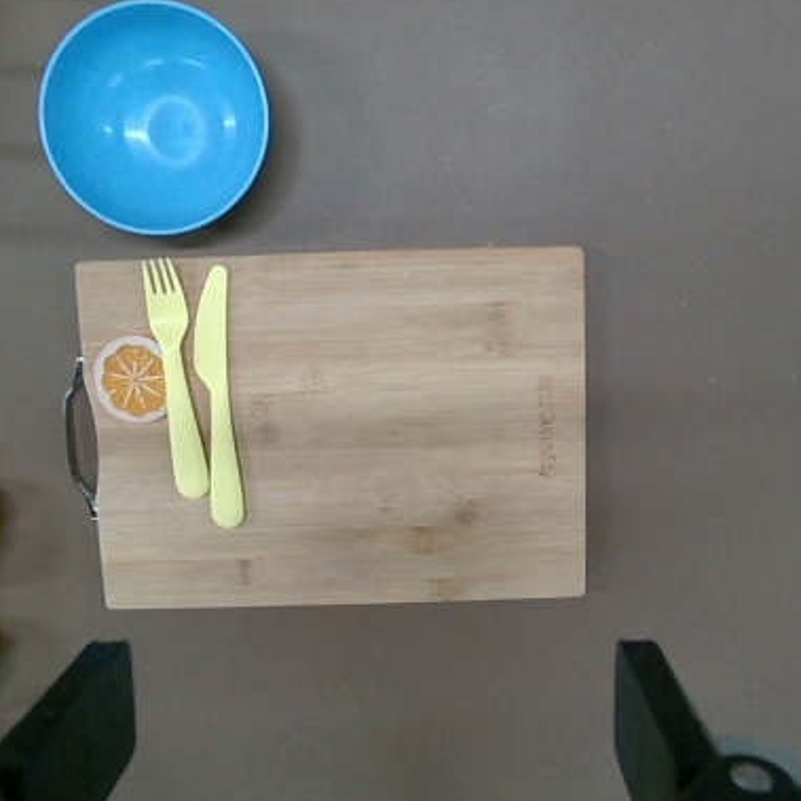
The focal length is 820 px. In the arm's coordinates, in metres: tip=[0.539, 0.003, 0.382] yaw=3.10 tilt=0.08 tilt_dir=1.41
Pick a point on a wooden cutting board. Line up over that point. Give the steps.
Wooden cutting board: at (408, 383)
Going straight down, the gripper lands at: (417, 349)
Gap right in the picture ≈ -0.006 m
Gap up in the picture ≈ -0.022 m
Picture right, in the arm's axes = (cos(yaw), sin(yaw)) = (cos(3.10), sin(3.10)) = (-0.999, 0.042)
Picture up, in the arm's axes = (-sin(yaw), cos(yaw)) = (-0.042, -0.999)
Move = gap right × picture right + gap up × picture up = -0.006 × (-0.999, 0.042) + (-0.022) × (-0.042, -0.999) = (0.007, 0.022) m
Goal = tip + move = (0.539, 0.003) + (0.007, 0.022) = (0.546, 0.025) m
Length of the move = √(0.007² + 0.022²) = 0.023 m
Already lined up (within 0.02 m)? 0.023 ≥ 0.02, so no
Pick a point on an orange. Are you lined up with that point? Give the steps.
Orange: at (127, 370)
Going straight down, the gripper lands at: (417, 349)
Gap right in the picture ≈ -0.190 m
Gap up in the picture ≈ -0.009 m
Picture right, in the arm's axes = (cos(yaw), sin(yaw)) = (cos(3.10), sin(3.10)) = (-0.999, 0.042)
Picture up, in the arm's axes = (-sin(yaw), cos(yaw)) = (-0.042, -0.999)
Move = gap right × picture right + gap up × picture up = -0.190 × (-0.999, 0.042) + (-0.009) × (-0.042, -0.999) = (0.190, 0.001) m
Goal = tip + move = (0.539, 0.003) + (0.190, 0.001) = (0.729, 0.004) m
Length of the move = √(0.190² + 0.001²) = 0.190 m
Lined up (within 0.02 m)? 0.190 ≥ 0.02, so no
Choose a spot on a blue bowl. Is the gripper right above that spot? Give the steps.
Blue bowl: at (155, 108)
Going straight down, the gripper lands at: (417, 349)
Gap right in the picture ≈ -0.162 m
Gap up in the picture ≈ 0.157 m
Picture right, in the arm's axes = (cos(yaw), sin(yaw)) = (cos(3.10), sin(3.10)) = (-0.999, 0.042)
Picture up, in the arm's axes = (-sin(yaw), cos(yaw)) = (-0.042, -0.999)
Move = gap right × picture right + gap up × picture up = -0.162 × (-0.999, 0.042) + 0.157 × (-0.042, -0.999) = (0.155, -0.164) m
Goal = tip + move = (0.539, 0.003) + (0.155, -0.164) = (0.694, -0.161) m
Length of the move = √(0.155² + (-0.164)²) = 0.226 m
Lined up (within 0.02 m)? 0.226 ≥ 0.02, so no
